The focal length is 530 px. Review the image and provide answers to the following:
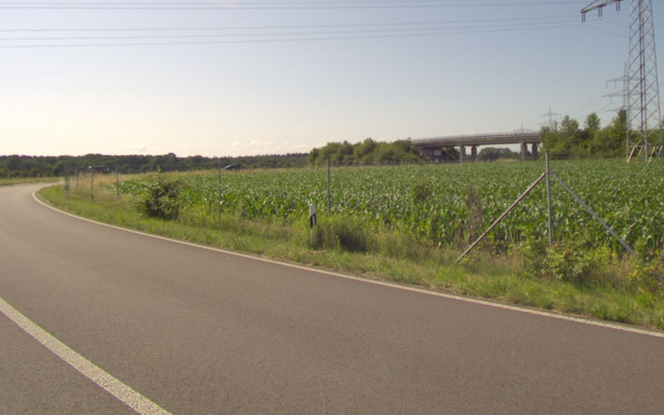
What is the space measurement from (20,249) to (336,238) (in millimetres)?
6799

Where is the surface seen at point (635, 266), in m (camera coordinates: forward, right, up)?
(7.98, 4.72, -0.90)

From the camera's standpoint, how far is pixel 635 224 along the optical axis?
10417 millimetres

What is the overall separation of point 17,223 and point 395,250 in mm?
14187

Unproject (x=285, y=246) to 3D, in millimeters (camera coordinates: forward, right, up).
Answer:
(11785, -982, -811)

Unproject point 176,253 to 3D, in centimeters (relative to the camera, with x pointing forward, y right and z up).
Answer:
(1121, -311, -90)

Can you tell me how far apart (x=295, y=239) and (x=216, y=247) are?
1.94m

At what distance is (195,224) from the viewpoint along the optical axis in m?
16.0

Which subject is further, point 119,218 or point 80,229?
point 119,218

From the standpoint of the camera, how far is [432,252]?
30.5ft

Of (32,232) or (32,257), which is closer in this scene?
(32,257)

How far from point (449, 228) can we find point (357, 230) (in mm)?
3368

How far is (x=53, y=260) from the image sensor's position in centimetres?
1051

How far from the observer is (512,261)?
10.8 meters

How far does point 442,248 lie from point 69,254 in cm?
738

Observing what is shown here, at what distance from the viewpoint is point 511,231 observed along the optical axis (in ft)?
39.9

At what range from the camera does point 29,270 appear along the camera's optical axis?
9379mm

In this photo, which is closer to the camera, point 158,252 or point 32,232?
point 158,252

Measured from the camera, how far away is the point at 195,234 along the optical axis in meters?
13.8

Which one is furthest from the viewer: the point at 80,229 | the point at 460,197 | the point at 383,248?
the point at 460,197

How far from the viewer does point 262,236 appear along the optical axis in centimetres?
1351

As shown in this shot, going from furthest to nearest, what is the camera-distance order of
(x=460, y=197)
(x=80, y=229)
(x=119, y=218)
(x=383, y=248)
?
(x=460, y=197), (x=119, y=218), (x=80, y=229), (x=383, y=248)

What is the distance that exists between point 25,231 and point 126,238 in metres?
4.30
